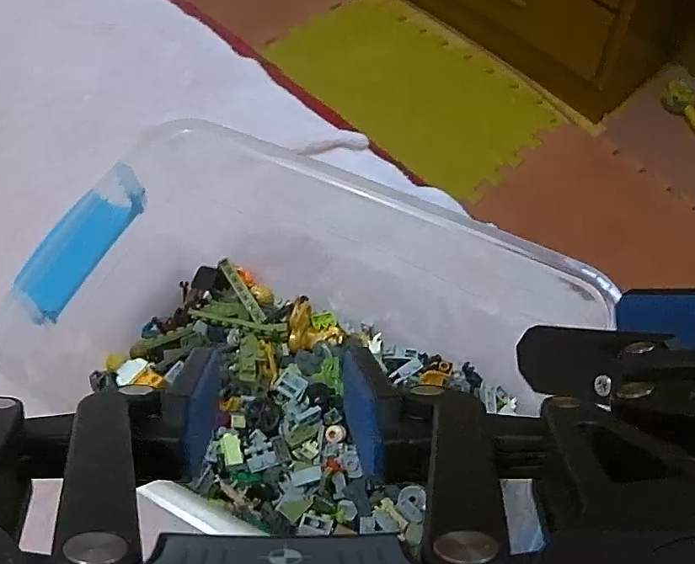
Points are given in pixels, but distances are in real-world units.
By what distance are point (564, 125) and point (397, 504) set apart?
1.01m

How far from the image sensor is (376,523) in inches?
12.05

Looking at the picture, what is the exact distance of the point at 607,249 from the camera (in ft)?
3.29

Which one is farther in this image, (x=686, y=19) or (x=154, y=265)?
(x=686, y=19)

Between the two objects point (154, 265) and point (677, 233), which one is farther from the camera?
point (677, 233)

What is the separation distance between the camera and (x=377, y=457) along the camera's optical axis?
0.10 meters

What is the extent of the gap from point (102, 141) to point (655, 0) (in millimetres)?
965

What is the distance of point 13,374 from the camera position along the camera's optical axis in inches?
10.58

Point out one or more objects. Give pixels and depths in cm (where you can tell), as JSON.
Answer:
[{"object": "blue handle", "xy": [82, 255], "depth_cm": 32.1}, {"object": "clear plastic bin", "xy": [355, 200]}]

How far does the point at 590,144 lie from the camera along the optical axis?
3.683 ft

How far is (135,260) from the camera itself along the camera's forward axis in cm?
36.0

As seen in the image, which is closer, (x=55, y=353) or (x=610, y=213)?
(x=55, y=353)

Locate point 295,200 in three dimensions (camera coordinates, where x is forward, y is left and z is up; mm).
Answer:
(347, 29, 45)

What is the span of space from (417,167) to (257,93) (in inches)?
22.83

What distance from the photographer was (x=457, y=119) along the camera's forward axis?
1150mm

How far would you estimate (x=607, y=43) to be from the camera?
98.8 centimetres

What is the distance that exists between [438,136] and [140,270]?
85.1 cm

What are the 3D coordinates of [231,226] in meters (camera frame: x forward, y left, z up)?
(0.413, 0.077, 0.036)
